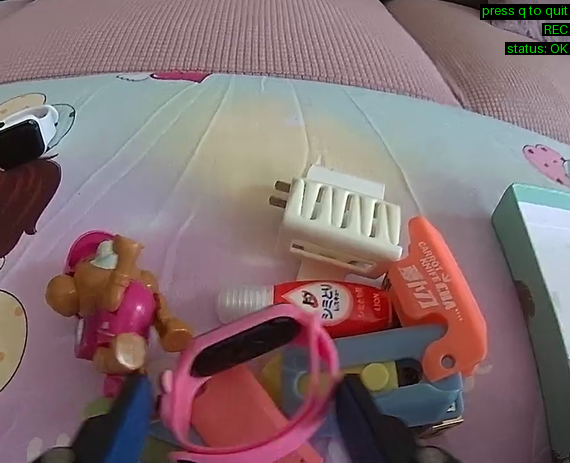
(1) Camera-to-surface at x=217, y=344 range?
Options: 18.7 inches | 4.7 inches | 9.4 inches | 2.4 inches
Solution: 4.7 inches
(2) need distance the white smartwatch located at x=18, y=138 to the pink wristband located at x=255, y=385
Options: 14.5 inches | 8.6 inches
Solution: 8.6 inches
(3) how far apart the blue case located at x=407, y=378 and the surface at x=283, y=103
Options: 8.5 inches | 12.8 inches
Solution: 8.5 inches
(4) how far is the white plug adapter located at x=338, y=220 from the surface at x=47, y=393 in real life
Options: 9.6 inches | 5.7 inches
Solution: 5.7 inches
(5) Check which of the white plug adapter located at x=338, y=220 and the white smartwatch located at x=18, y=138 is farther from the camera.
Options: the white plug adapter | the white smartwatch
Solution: the white smartwatch
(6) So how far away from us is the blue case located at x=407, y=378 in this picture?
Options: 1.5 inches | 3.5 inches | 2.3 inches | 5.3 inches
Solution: 5.3 inches
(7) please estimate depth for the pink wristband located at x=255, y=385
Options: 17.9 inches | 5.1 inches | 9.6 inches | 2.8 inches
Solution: 5.1 inches
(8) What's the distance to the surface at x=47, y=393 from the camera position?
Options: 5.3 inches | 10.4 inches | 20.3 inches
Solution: 5.3 inches
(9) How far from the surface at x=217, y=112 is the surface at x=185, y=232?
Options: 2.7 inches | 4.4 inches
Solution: 4.4 inches
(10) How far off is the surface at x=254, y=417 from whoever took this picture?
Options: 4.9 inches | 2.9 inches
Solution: 4.9 inches
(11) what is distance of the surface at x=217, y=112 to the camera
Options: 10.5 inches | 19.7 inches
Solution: 10.5 inches
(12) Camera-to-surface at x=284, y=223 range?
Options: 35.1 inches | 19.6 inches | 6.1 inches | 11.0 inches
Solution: 6.1 inches
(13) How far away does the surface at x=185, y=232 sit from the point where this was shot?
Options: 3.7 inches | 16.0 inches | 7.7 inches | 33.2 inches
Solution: 7.7 inches
